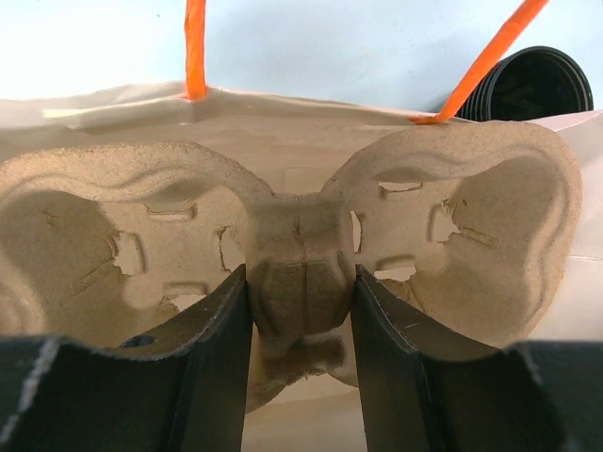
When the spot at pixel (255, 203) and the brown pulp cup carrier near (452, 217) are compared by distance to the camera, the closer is the spot at pixel (255, 203).
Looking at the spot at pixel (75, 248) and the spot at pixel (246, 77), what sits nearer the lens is the spot at pixel (75, 248).
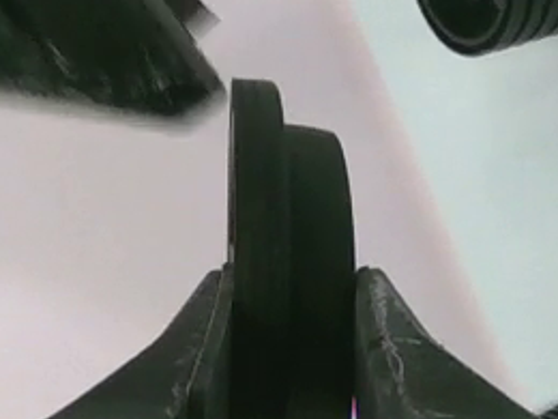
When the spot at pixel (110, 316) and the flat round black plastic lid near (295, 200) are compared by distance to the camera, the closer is the flat round black plastic lid near (295, 200).
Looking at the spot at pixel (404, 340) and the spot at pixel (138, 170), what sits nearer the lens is the spot at pixel (404, 340).
